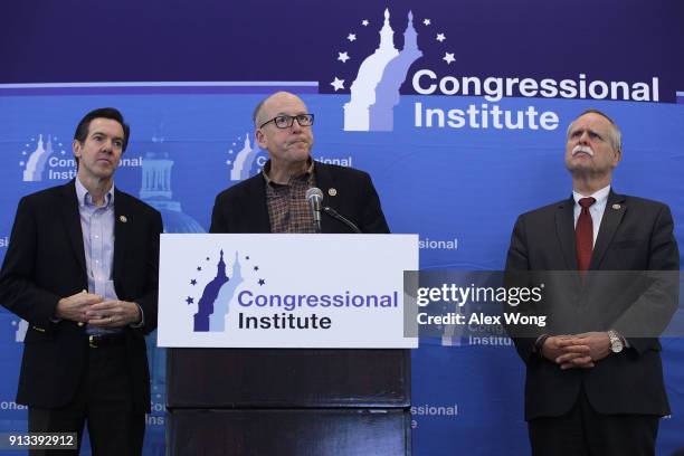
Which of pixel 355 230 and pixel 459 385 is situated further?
pixel 459 385

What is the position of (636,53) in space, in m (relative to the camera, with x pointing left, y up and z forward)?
(-1.50, 0.89, 4.30)

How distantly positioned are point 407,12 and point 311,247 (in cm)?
228

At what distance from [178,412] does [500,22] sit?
9.34ft

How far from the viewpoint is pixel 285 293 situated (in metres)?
2.37

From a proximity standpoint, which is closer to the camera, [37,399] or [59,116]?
[37,399]

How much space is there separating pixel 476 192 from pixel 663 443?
150 centimetres

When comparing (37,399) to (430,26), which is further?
(430,26)

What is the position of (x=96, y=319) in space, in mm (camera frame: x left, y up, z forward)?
(974, -362, 3359)

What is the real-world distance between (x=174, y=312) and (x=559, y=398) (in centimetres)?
165

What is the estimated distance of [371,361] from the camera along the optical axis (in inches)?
92.4

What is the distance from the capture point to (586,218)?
11.8 ft

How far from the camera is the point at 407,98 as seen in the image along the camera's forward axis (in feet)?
14.0

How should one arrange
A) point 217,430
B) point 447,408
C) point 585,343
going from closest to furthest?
1. point 217,430
2. point 585,343
3. point 447,408

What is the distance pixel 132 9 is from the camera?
4391 millimetres

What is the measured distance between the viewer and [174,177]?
13.9 ft

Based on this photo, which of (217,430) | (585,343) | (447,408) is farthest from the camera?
(447,408)

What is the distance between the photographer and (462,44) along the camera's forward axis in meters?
4.29

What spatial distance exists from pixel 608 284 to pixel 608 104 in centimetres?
126

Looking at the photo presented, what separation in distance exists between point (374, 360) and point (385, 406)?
13 centimetres

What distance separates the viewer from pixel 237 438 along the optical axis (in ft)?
7.51

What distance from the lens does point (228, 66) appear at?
432 centimetres

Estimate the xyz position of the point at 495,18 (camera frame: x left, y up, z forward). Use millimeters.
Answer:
(-788, 1075, 4340)
